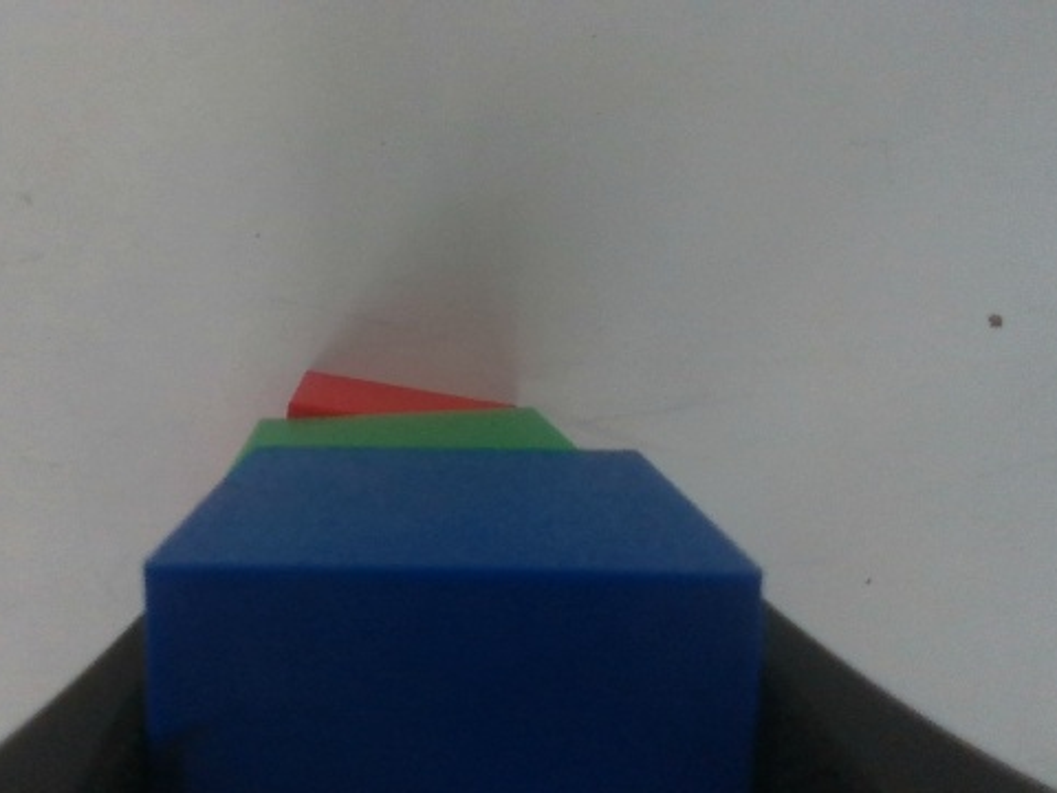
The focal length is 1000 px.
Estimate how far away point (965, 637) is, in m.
0.255
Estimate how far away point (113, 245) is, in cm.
22.6
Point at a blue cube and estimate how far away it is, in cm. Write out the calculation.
Location: (452, 620)
Endpoints: (148, 621), (760, 621)
Size in pixels = 760 - 148 = 612 px
Physical size ≈ 5.8 cm
Depth = focal length × physical size / size in pixels = 1000 × 5.8 / 612 = 9.5 cm
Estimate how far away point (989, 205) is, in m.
0.247
